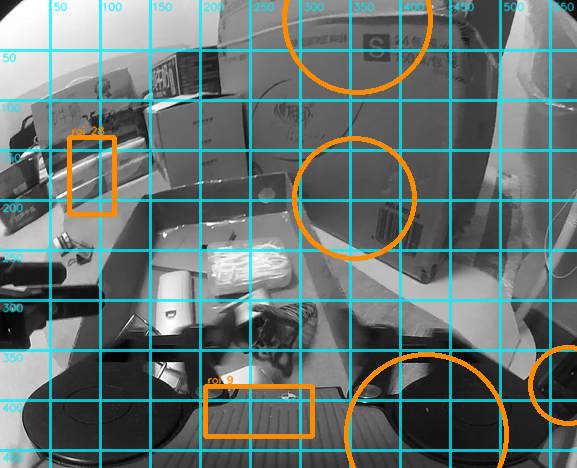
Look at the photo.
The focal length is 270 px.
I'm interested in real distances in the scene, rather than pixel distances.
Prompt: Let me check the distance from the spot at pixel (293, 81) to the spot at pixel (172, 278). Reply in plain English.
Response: They're about 27 cm apart.

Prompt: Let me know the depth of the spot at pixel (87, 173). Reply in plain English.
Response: Roughly 49 cm.

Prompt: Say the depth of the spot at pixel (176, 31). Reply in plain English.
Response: That's 130 cm.

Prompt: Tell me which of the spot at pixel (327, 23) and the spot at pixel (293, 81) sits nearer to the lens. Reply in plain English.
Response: Pretty sure it's the spot at pixel (327, 23).

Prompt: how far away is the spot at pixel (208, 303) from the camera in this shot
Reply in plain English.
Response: 27 cm.

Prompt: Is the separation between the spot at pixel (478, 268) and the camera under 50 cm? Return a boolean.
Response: true

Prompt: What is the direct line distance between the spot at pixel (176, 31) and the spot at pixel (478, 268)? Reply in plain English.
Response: Around 211 cm, point to point.

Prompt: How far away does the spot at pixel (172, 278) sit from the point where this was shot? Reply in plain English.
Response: 28 cm.

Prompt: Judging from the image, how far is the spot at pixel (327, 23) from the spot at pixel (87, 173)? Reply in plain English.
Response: Close to 59 cm.

